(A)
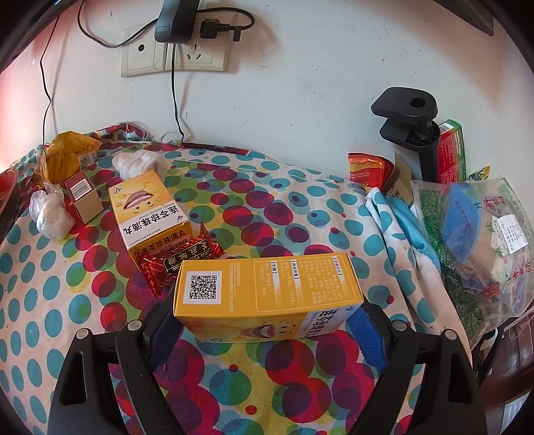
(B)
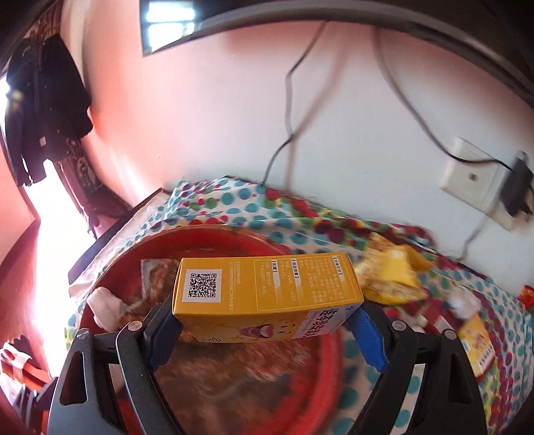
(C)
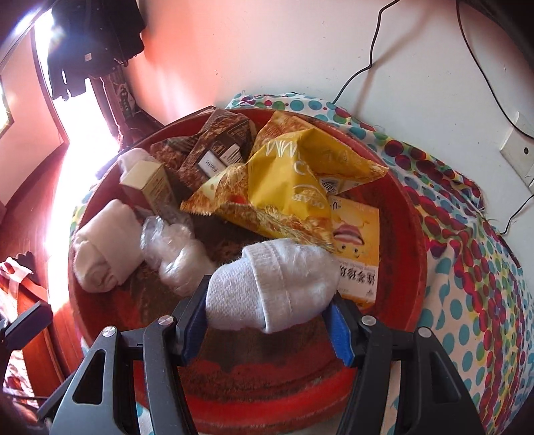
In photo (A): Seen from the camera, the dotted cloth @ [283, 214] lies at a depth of 8.0 inches.
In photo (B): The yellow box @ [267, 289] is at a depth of 3.4 inches.
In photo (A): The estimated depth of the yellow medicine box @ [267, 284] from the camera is 3.5 inches.
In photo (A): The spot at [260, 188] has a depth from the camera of 8.9 inches.
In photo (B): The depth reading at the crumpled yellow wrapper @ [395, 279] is 7.5 inches.
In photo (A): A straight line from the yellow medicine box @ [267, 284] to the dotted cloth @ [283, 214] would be 4.8 inches long.
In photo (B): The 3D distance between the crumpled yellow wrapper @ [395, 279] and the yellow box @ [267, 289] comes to 7.1 inches.
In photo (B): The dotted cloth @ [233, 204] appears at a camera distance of 14.7 inches.
